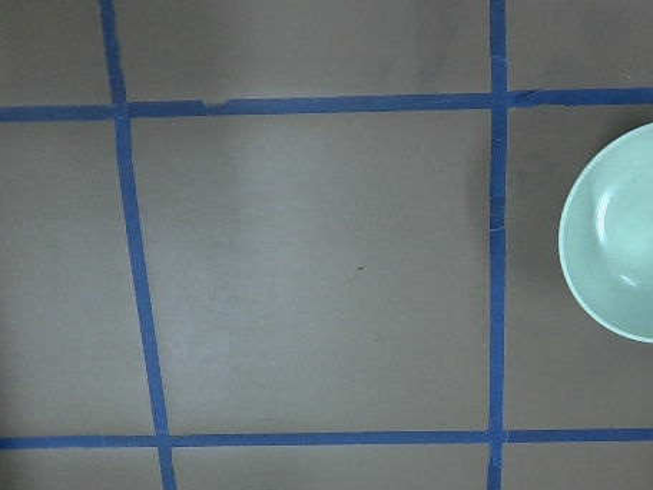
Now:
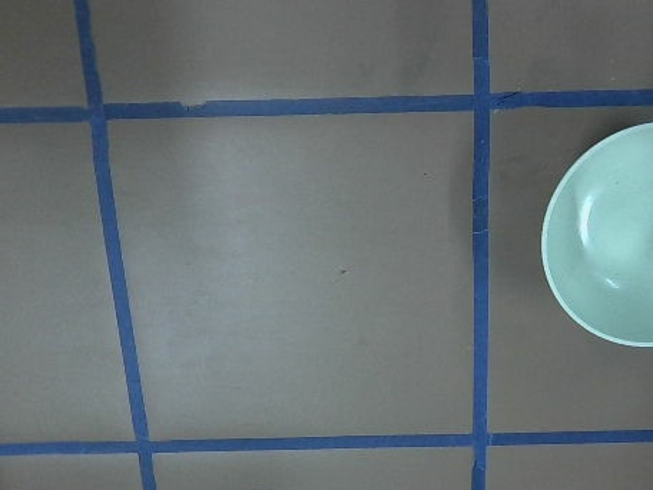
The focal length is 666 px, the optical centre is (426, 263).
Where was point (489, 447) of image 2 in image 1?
[505, 444]
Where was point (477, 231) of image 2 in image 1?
[494, 228]
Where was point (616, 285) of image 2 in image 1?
[632, 282]
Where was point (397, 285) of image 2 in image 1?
[414, 282]
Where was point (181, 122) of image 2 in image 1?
[202, 120]
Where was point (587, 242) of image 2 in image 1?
[604, 240]
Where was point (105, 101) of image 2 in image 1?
[128, 99]
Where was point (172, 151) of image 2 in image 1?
[194, 149]
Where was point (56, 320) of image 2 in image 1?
[79, 315]
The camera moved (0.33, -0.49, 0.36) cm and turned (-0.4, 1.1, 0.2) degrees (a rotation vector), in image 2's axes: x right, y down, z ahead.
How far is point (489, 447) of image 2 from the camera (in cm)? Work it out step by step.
Match in image 1: (505, 444)
Lens distortion: small
Corrected for the turn = (505, 444) rotated by (0.4, -1.1, -0.2) degrees = (493, 438)
Parallax in y = 438 - 447 = -9 px, too small to triangulate
Depth ≈ 48.8 cm
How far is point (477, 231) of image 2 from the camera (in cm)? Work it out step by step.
Match in image 1: (494, 228)
Lens distortion: small
Corrected for the turn = (494, 228) rotated by (0.4, -1.1, -0.2) degrees = (481, 223)
Parallax in y = 223 - 231 = -8 px, too small to triangulate
Depth ≈ 44.6 cm
